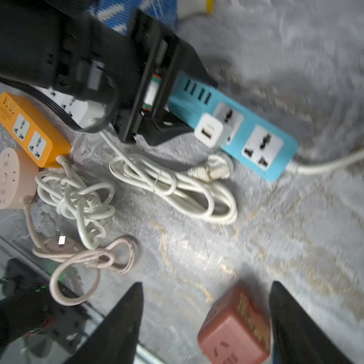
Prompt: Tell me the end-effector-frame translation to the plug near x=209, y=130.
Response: left: 0.002 m / up: 0.036 m / forward: 0.142 m

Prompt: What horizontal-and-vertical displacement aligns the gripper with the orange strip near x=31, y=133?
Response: left: 0.290 m / up: 0.002 m

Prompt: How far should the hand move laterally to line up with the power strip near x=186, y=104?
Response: left: 0.029 m

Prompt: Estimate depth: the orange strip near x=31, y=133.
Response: 0.330 m

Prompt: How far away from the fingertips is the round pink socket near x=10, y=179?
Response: 0.408 m

